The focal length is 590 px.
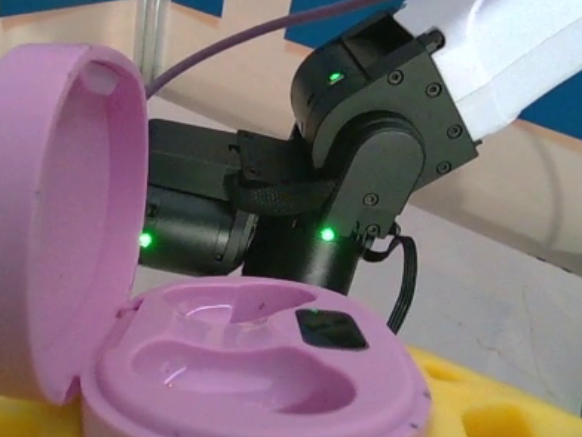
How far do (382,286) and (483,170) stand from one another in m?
0.27

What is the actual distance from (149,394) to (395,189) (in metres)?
0.19

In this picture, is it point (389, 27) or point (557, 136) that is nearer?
point (389, 27)

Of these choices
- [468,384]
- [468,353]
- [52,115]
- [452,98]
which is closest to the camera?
[52,115]

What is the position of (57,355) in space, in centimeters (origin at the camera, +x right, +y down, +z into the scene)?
(-2.9, 1.7, 7.1)

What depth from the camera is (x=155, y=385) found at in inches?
2.67

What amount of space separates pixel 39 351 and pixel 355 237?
211 millimetres

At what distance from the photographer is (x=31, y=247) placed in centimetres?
5.9

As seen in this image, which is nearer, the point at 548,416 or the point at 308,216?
the point at 548,416

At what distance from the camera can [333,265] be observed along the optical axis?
0.931ft

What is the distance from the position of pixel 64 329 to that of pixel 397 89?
0.613 feet

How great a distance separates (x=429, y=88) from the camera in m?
0.24

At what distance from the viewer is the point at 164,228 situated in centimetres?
25.8

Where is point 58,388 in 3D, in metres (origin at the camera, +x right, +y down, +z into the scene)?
(-0.027, 0.020, 0.069)

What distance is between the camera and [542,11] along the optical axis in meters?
0.23

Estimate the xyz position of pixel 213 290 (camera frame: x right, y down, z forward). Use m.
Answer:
(-0.013, 0.012, 0.098)

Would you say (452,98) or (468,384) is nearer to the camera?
(468,384)

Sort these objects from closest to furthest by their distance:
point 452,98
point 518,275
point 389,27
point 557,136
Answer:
1. point 452,98
2. point 389,27
3. point 518,275
4. point 557,136

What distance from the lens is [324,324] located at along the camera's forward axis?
84 mm

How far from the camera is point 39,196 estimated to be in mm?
58

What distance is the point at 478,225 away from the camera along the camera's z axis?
801 mm

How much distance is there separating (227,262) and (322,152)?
69 millimetres

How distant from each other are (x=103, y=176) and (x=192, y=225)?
16.8cm
